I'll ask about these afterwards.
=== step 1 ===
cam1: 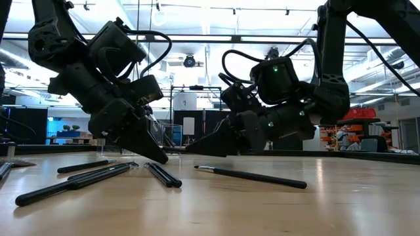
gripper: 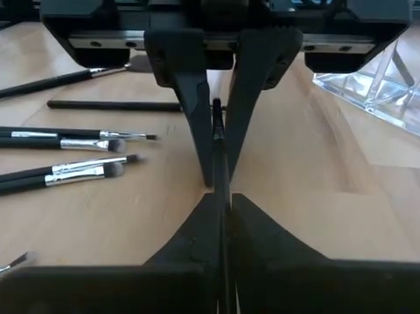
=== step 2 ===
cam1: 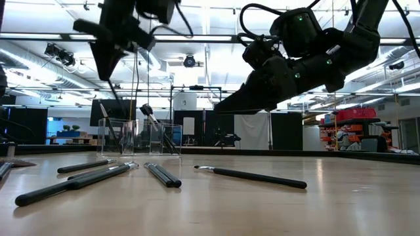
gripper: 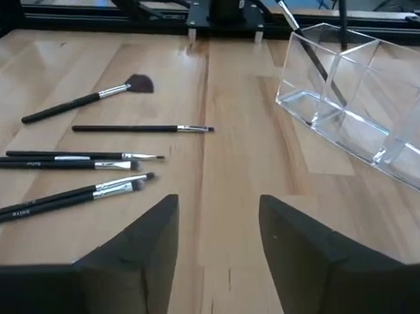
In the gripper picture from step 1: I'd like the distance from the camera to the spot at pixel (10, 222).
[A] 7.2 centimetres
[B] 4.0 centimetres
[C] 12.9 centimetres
C

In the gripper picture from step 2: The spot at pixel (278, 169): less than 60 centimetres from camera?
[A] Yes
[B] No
A

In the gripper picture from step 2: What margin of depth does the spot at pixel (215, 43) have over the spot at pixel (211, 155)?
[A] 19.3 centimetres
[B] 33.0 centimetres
A

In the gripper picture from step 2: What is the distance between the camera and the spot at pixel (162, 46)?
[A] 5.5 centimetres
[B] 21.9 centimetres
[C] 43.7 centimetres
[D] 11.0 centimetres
C

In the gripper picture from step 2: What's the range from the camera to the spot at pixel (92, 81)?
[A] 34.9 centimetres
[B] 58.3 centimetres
A

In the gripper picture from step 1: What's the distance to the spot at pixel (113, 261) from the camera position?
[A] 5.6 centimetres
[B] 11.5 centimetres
B

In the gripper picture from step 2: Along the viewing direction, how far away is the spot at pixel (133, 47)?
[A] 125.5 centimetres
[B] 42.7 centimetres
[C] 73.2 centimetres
B

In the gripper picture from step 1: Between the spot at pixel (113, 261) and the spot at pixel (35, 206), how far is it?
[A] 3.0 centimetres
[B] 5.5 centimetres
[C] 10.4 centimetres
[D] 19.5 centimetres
B

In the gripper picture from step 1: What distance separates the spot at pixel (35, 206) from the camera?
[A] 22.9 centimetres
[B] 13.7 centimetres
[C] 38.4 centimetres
B

